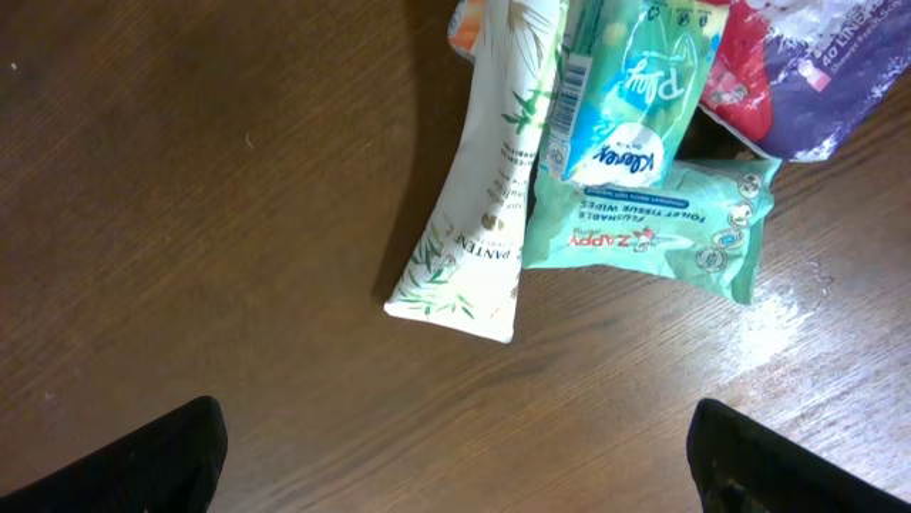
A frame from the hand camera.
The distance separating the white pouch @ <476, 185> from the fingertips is 149 mm.
